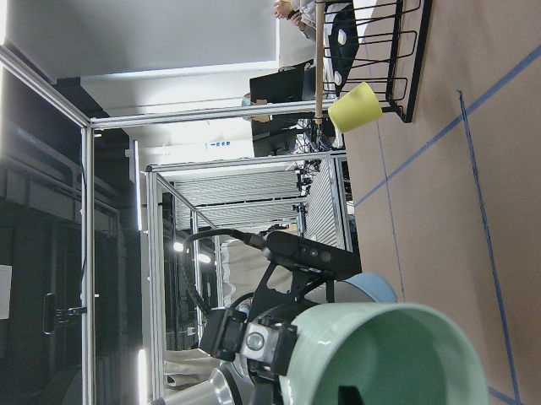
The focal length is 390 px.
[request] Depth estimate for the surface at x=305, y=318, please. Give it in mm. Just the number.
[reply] 234
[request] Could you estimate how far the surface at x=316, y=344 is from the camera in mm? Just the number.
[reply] 197
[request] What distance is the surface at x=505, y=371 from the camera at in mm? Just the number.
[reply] 530
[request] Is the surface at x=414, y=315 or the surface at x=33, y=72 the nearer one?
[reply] surface at x=414, y=315
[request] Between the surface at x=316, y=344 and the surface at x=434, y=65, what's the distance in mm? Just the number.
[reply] 597
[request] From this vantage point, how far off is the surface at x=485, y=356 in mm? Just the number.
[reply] 577
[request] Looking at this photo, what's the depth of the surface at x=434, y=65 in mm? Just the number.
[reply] 651
